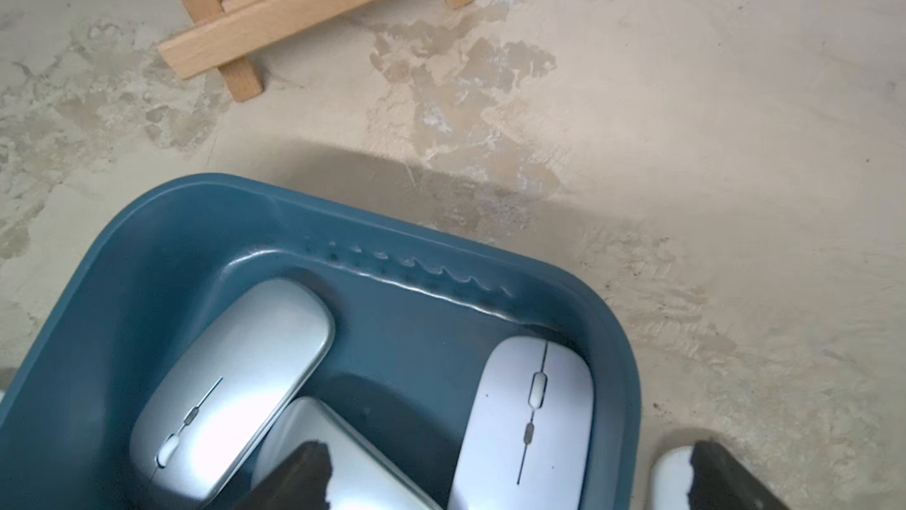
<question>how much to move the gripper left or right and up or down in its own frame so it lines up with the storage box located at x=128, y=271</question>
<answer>It's 184 millimetres left and 21 millimetres down in the gripper's frame.</answer>
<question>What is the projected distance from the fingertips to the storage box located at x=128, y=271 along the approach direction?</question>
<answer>I'd say 109 millimetres.</answer>
